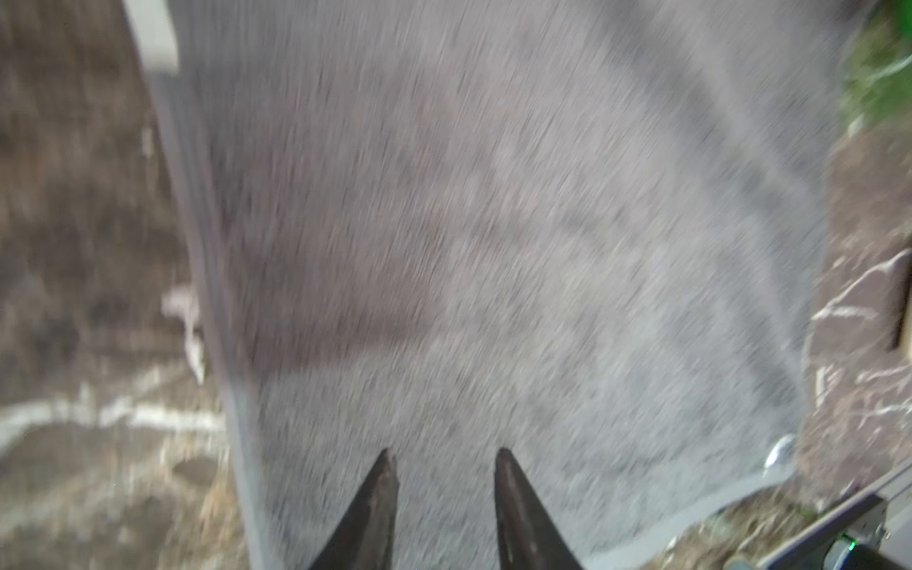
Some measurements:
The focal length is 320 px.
The left-right offset of the dark grey towel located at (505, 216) with respect to the end effector is 3.2cm to the right.
The tool-frame vertical offset from the gripper line to the dark grey towel comes out to 4.5cm up.
In the gripper's forward direction, the gap from the tips to the dark grey towel measures 9.1cm.
